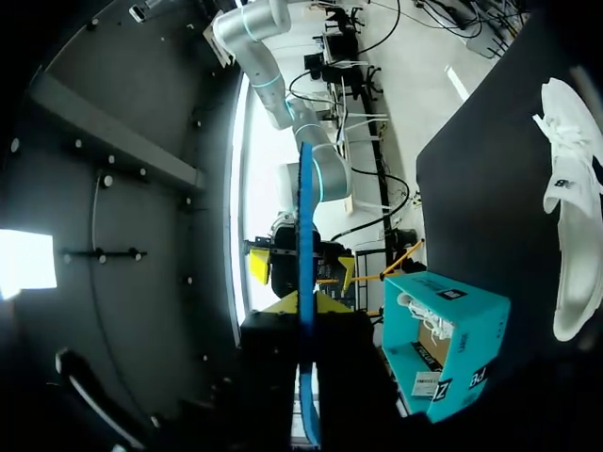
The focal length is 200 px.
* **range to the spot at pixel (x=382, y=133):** 287.0 centimeters
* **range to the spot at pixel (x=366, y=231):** 306.2 centimeters
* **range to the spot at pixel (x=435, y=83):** 114.2 centimeters
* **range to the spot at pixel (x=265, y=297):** 321.3 centimeters
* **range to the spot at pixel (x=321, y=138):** 43.8 centimeters
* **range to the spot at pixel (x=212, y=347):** 295.7 centimeters
